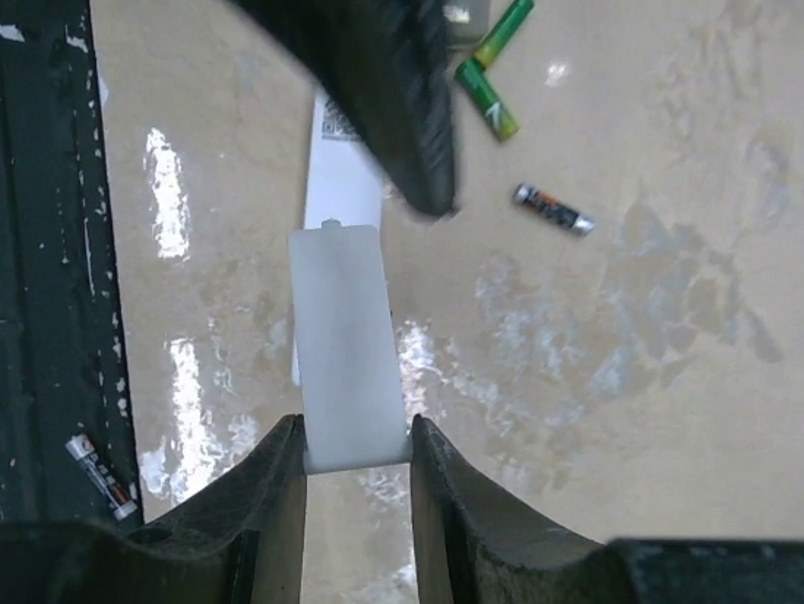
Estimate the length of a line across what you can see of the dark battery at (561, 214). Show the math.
Real size ≈ 4.3 cm
Edges: (517, 190), (591, 230)
Size in pixels = sqrt((591 - 517)^2 + (230 - 190)^2) = 84 px
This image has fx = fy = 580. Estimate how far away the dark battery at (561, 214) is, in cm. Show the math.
Depth = focal length * real size / size in pixels = 580 * 4.3 / 84 = 29.7 cm
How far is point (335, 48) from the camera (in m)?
0.073
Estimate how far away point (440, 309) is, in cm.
28.8
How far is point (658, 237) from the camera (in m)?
0.300
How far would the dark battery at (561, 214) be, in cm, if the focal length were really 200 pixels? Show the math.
Depth = focal length * real size / size in pixels = 200 * 4.3 / 84 = 10.2 cm
